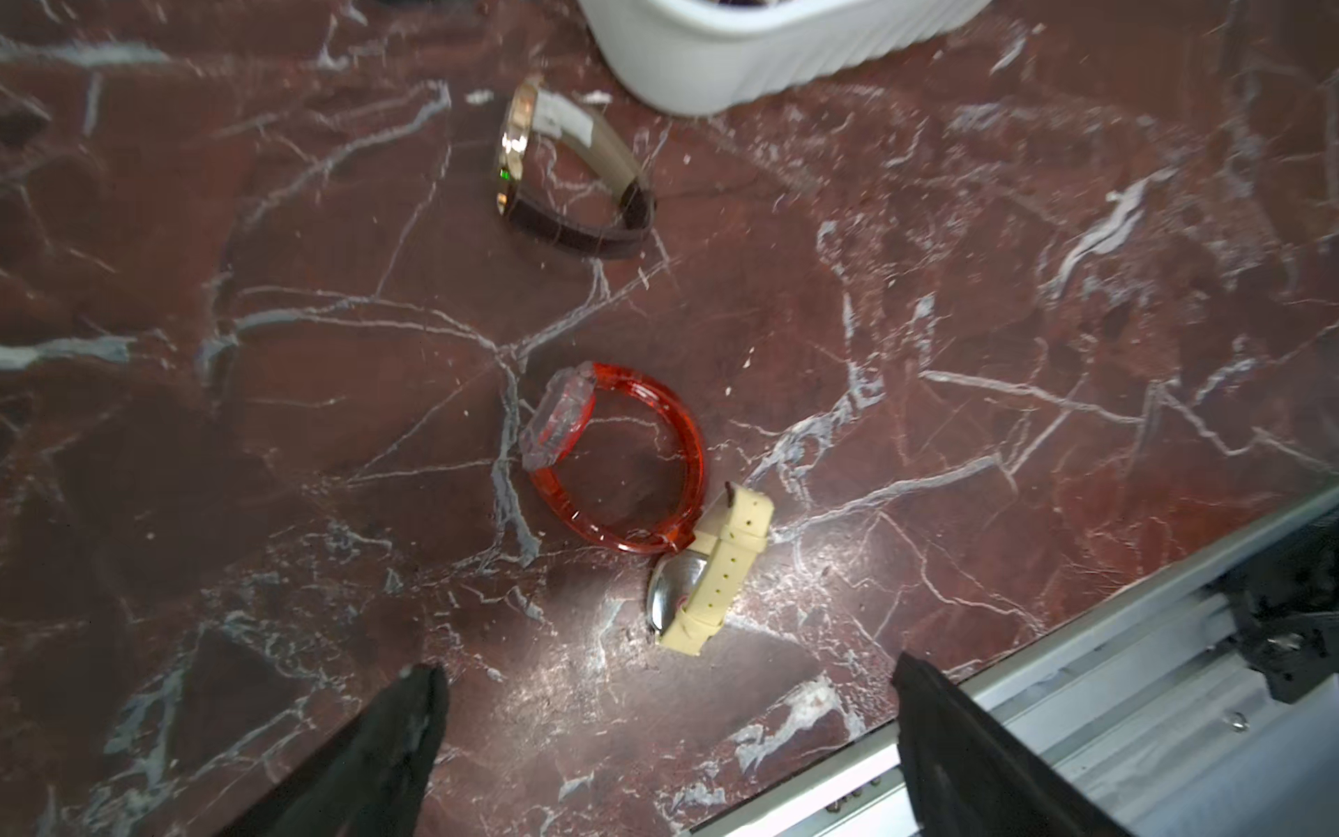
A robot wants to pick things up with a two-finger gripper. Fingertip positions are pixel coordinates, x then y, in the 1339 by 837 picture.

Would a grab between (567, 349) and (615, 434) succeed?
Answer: Yes

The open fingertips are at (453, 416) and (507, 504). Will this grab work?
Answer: No

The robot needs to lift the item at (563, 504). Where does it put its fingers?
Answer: [[540, 583], [654, 476]]

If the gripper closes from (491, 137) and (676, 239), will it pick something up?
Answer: Yes

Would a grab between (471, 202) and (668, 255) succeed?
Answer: Yes

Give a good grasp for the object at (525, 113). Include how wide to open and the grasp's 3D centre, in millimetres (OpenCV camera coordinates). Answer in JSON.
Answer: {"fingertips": [[563, 85], [591, 284]], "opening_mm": 82, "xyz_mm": [-38, -92, 197]}

